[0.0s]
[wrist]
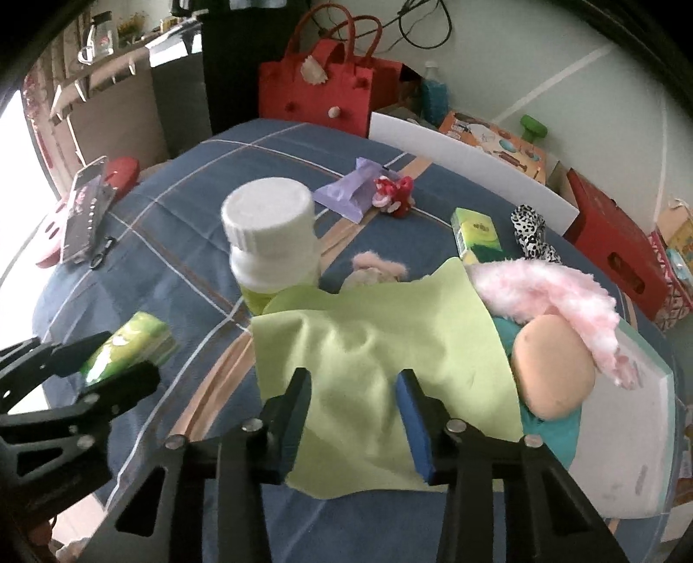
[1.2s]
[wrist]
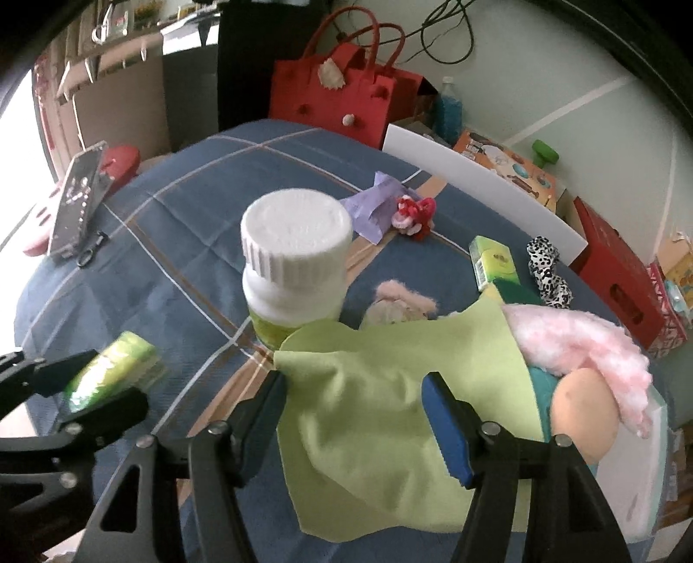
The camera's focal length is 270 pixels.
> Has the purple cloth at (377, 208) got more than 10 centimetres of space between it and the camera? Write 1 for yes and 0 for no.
1
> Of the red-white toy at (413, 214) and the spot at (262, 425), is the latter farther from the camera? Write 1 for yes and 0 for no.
0
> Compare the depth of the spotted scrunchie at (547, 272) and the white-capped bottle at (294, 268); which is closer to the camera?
The white-capped bottle.
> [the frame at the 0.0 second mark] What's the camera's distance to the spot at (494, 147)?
Around 39.9 centimetres.
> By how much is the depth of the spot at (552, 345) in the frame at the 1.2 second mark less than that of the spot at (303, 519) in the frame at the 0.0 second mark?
2.6 centimetres.
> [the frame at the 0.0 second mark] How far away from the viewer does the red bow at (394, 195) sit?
Around 25.2 centimetres.
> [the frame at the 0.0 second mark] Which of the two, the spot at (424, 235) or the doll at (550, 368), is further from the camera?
The spot at (424, 235).
